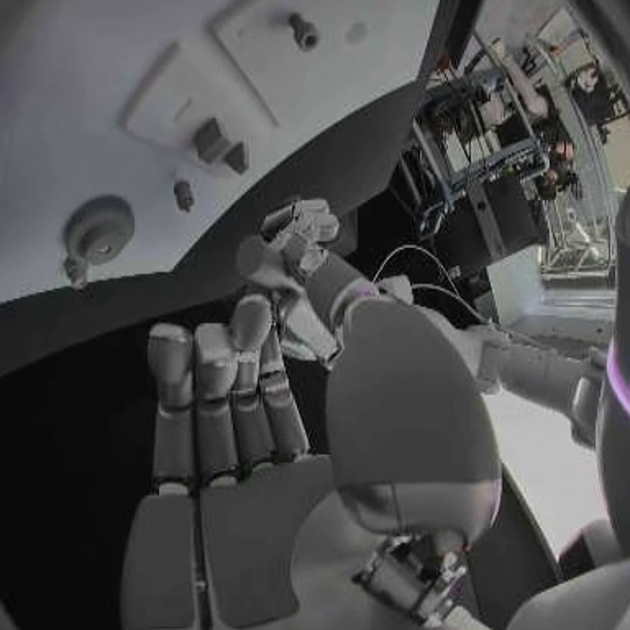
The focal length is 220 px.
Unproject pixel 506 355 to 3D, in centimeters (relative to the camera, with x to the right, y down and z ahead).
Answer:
(37.6, 5.7, 33.4)

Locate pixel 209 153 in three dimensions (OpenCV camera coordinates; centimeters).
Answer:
(-7.2, -9.1, 12.7)

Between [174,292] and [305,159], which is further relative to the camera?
[174,292]

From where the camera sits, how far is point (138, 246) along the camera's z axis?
18.9 cm

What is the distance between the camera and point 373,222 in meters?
2.73

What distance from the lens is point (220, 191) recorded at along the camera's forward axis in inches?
8.48

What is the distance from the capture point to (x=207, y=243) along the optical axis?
0.30 meters

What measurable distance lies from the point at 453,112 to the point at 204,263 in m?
1.27

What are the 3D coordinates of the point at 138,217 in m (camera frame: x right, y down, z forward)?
(-0.161, -0.075, 0.157)

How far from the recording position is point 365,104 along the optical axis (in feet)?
0.67

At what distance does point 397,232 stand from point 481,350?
8.599ft

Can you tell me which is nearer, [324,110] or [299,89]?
[299,89]

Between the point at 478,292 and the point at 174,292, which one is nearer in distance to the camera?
the point at 174,292

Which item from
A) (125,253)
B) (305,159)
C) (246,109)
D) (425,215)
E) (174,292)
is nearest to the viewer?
(246,109)

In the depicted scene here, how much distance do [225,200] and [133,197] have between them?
117 millimetres

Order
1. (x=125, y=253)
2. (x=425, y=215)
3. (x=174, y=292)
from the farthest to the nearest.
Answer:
1. (x=425, y=215)
2. (x=174, y=292)
3. (x=125, y=253)

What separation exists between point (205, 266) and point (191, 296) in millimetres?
120

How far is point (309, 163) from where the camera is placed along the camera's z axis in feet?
0.90

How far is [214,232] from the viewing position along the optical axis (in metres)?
0.29

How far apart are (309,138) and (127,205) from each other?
0.19 meters

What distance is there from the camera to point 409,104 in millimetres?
238

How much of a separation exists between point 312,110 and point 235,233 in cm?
21.1

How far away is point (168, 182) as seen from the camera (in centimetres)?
15.1
